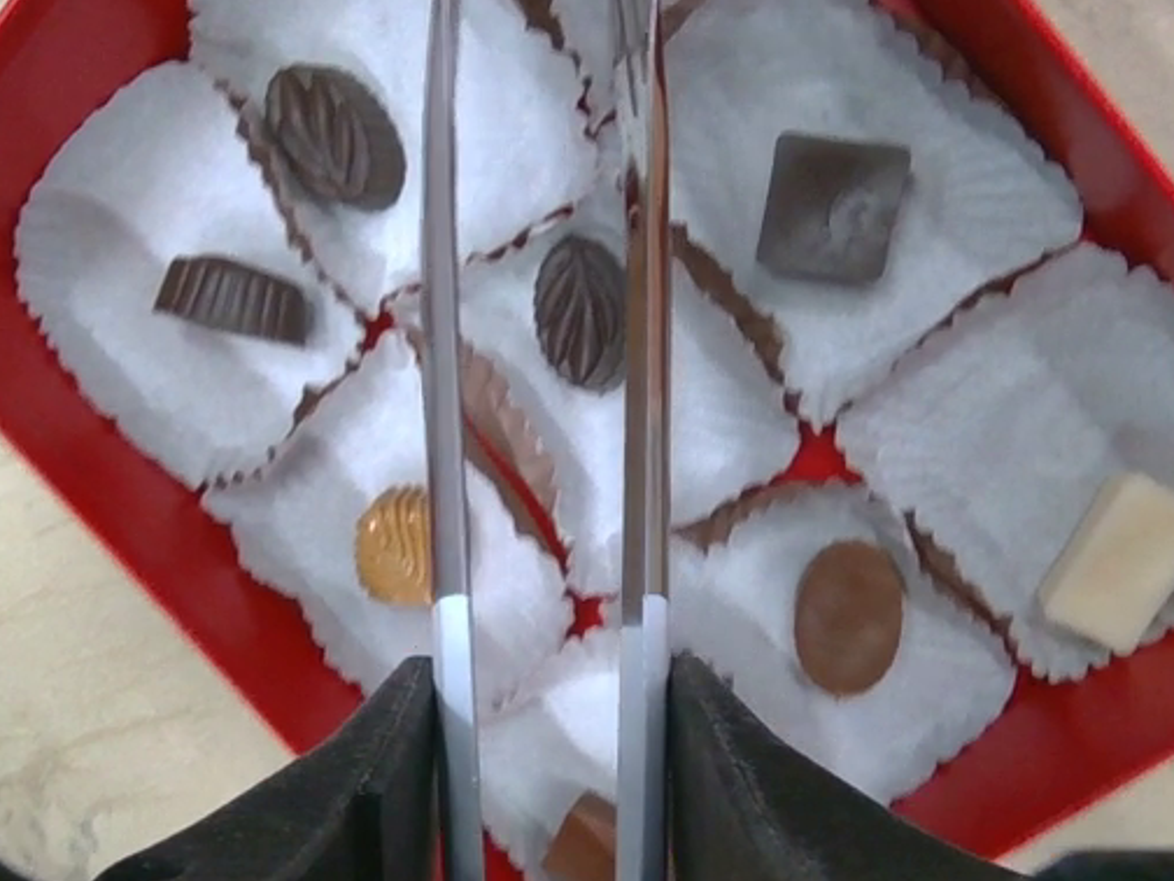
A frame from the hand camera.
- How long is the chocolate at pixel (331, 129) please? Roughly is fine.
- Lengthwise, the chocolate at pixel (331, 129) comes in at around 4 centimetres.
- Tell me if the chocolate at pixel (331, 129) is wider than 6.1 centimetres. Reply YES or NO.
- NO
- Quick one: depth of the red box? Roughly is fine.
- The z-distance from the camera to the red box is 21 centimetres.
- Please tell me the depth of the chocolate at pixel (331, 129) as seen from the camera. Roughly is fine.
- Judging by eye, the chocolate at pixel (331, 129) is 23 centimetres from the camera.
